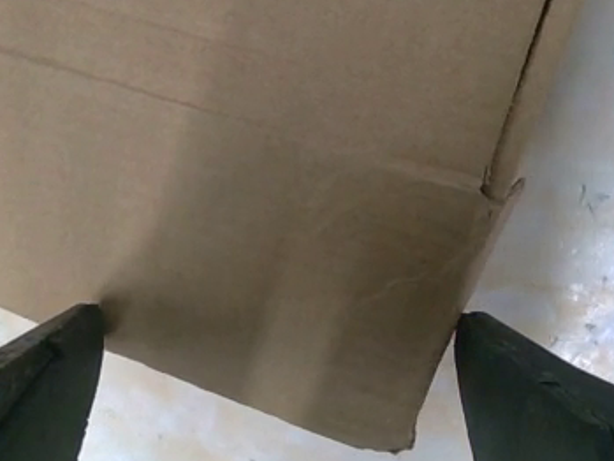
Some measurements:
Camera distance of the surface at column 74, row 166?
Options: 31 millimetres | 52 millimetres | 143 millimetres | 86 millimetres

143 millimetres

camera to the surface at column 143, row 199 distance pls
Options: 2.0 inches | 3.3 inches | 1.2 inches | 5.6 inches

5.6 inches

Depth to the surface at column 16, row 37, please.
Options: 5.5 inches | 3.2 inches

5.5 inches

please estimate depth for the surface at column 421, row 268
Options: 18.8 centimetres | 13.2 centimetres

13.2 centimetres

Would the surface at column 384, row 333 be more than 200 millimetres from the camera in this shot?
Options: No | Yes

No

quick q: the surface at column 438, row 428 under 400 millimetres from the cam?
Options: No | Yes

Yes

